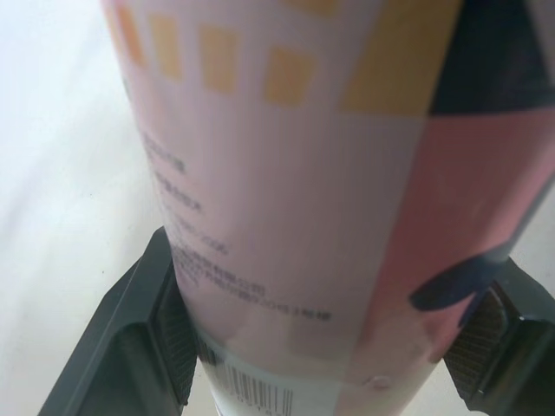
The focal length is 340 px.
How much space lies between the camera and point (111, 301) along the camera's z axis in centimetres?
6.0

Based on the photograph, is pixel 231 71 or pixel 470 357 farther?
pixel 470 357

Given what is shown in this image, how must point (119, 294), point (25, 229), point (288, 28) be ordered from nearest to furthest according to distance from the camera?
point (288, 28), point (119, 294), point (25, 229)

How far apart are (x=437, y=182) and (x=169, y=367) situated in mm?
55

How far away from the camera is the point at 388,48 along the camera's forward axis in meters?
0.035

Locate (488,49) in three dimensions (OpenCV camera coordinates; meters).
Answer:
(0.023, -0.017, 0.036)

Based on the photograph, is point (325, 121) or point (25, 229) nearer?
point (325, 121)

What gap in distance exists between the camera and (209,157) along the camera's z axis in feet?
0.153

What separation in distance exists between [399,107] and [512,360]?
52 millimetres

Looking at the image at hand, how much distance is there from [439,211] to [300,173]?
20 millimetres

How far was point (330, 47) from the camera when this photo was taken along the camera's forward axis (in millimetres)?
36

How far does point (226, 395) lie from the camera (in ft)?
0.227

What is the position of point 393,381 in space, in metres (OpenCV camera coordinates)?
(0.021, 0.032, 0.061)

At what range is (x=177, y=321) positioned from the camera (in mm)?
63

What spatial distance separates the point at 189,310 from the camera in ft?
0.208

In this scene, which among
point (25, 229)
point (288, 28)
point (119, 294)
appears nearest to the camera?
point (288, 28)

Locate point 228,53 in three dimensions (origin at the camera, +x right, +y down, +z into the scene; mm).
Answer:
(-6, -17, 39)

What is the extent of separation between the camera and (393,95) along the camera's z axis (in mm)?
37

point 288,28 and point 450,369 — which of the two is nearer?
point 288,28

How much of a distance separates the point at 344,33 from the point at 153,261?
5.3cm

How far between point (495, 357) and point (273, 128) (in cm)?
5.7

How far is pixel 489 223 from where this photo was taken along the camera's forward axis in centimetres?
5.1
